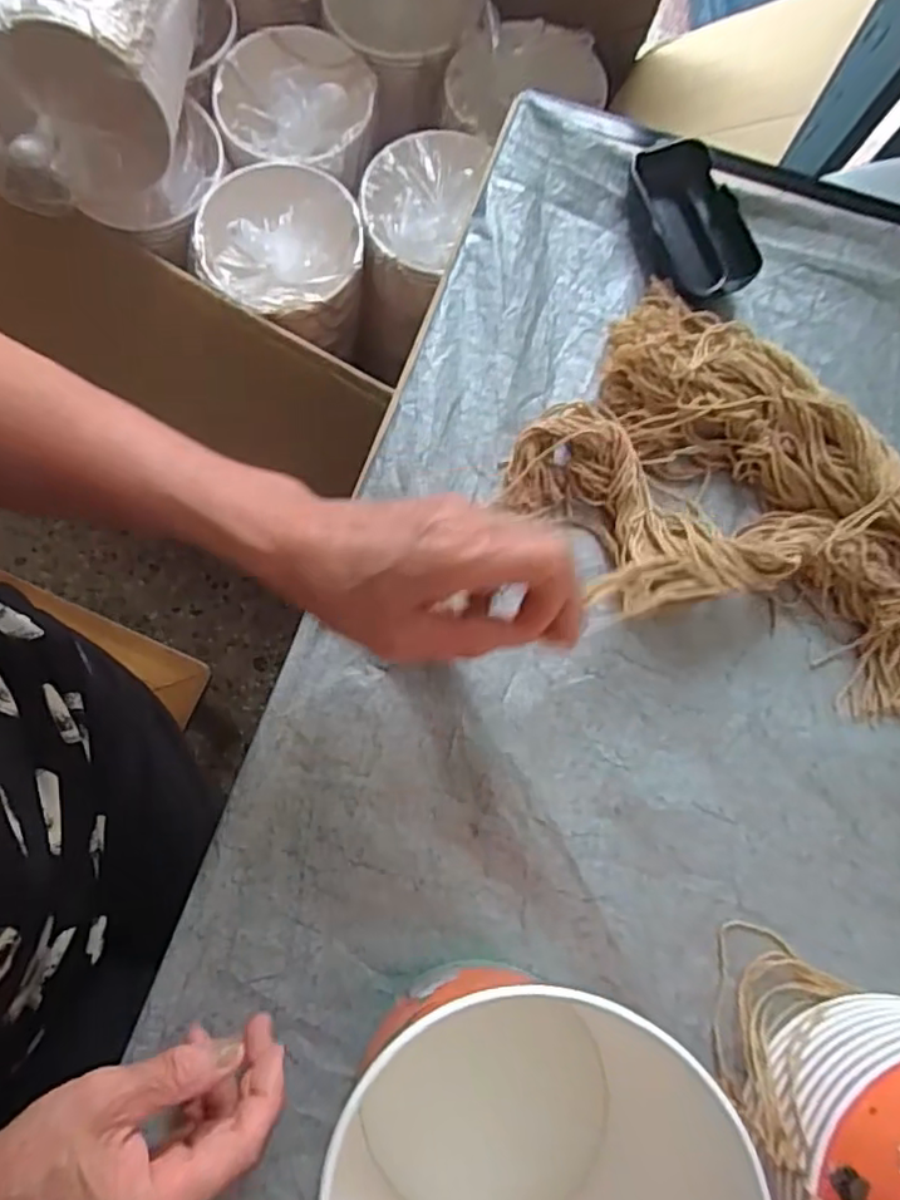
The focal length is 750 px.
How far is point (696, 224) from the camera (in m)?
0.481
